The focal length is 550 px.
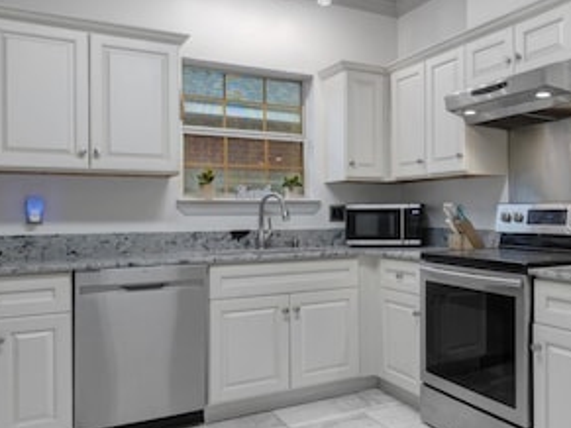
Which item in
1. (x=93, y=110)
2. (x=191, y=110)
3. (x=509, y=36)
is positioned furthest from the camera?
(x=191, y=110)

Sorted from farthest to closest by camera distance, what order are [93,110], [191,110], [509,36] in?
[191,110] → [93,110] → [509,36]

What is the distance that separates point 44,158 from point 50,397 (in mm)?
1187

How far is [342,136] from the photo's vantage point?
375 centimetres

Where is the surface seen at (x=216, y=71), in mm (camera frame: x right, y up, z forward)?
(-448, 987, 3848)

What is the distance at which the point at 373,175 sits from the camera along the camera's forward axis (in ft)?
12.4

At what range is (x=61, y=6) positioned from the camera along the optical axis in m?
3.35

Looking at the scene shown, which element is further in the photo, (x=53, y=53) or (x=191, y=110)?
(x=191, y=110)

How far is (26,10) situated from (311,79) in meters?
1.83

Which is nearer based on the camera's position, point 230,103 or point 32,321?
point 32,321

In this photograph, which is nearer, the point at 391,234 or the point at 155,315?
the point at 155,315

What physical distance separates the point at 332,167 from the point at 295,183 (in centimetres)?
29

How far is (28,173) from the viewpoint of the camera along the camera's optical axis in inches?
127

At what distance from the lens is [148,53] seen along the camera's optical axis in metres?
3.24

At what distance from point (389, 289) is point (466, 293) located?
29.9 inches

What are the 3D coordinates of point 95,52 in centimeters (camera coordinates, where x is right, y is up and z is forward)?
(-101, 88, 312)

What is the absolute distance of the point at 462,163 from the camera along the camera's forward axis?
3101mm

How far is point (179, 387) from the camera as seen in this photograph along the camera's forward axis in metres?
3.01

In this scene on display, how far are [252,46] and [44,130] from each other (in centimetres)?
147

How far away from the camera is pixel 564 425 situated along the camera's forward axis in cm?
205

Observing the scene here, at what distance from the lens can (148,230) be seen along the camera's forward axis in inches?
139

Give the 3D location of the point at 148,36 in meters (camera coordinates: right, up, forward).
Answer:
(-0.76, 1.02, 3.23)

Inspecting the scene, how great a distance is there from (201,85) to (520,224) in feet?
7.50
